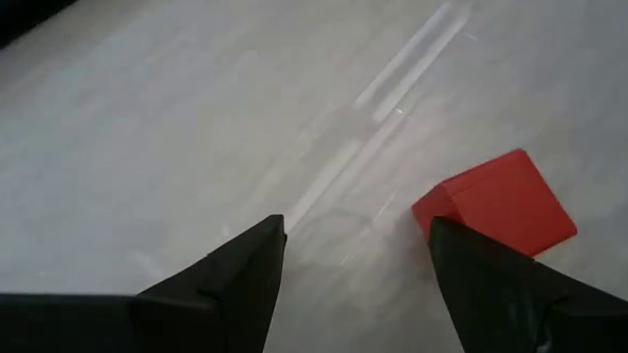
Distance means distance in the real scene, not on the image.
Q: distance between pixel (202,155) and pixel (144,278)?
Close to 1.9 in.
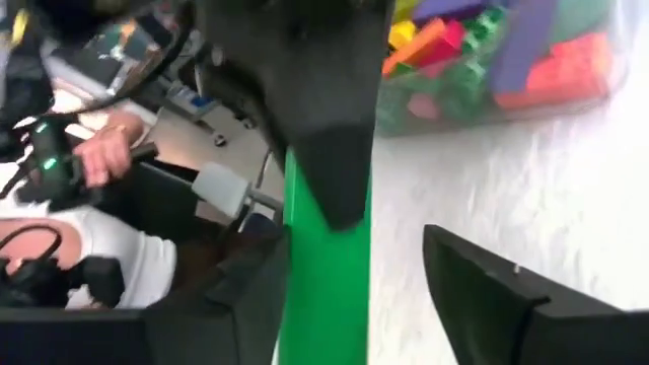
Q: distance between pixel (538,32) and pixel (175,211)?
Close to 37.9 in.
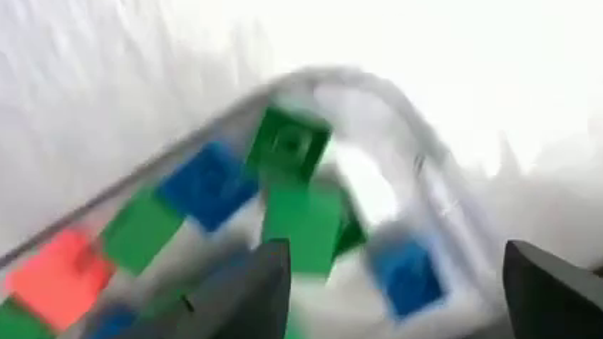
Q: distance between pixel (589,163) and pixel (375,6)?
Close to 6.2 in.
